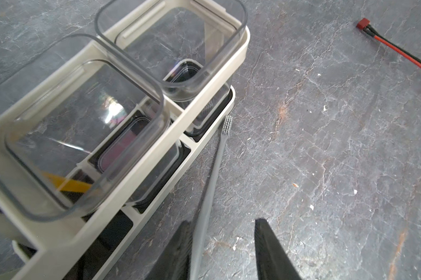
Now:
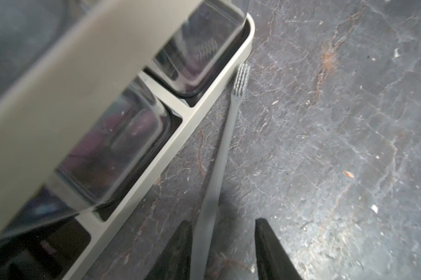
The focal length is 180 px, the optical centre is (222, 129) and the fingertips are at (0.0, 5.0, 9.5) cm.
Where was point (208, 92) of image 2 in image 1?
[207, 133]
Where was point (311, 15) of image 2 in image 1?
[271, 83]
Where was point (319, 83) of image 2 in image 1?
[277, 126]
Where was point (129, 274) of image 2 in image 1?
[152, 253]
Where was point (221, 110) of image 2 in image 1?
[214, 143]
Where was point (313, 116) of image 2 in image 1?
[273, 148]
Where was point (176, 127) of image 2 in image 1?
[186, 154]
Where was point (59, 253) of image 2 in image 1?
[112, 233]
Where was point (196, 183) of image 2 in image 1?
[197, 191]
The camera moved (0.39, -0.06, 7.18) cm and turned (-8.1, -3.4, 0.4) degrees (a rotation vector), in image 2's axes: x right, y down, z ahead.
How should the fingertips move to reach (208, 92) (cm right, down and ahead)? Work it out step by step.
In image 1: (207, 133)
Lens distortion: small, but non-square pixels can throw off triangulation
Estimated depth ≈ 11.5 cm
Right of the camera ≈ -0.9 cm
Down from the camera ≈ -2.2 cm
From the fingertips = (right, down, depth) − fingertips = (-0.9, -2.2, 11.5) − (0.0, 5.0, 9.5) = (-0.9, -7.2, 2.0) cm
Between the fingers? no
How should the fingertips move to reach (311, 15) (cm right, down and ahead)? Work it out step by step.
In image 1: (271, 83)
Lens distortion: small
Corrected for the turn = (271, 83) rotated by (8.1, 3.4, -0.4) degrees = (285, 53)
Shift in y = 53 − 15 = 38 px
Pixels from centre = 53 − 129 = -76 px
Depth = (focal length × move down − pixels from centre × move ahead) ÷ shift = (180 × (-0.06) − (-76) × 7.18) ÷ 38 = (-10.8 − (-545.68)) ÷ 38 = 534.88 ÷ 38 = 14.1 cm
Right of the camera ≈ 6.9 cm
Down from the camera ≈ -8.4 cm
From the fingertips = (right, down, depth) − fingertips = (6.9, -8.4, 14.1) − (0.0, 5.0, 9.5) = (6.9, -13.4, 4.6) cm
Between the fingers? no
